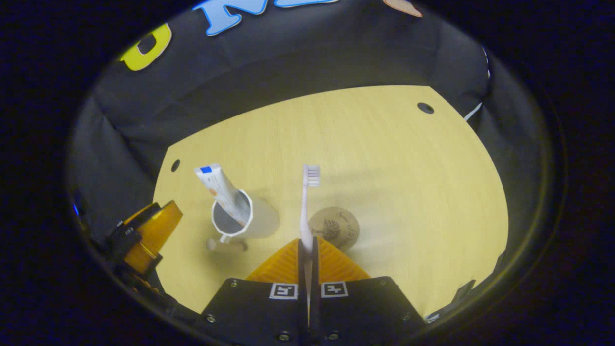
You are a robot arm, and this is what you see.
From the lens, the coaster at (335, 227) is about 280 millimeters away.
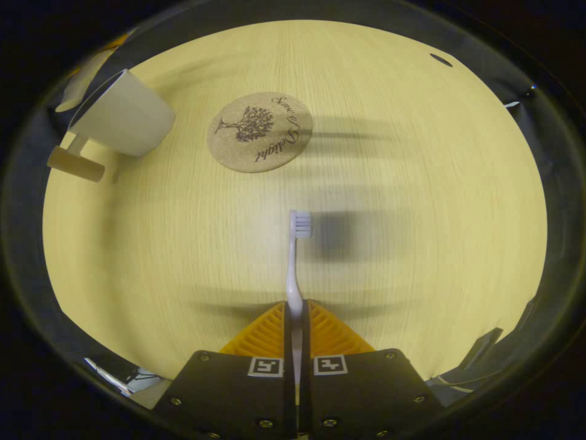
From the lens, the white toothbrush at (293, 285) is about 128 millimeters away.
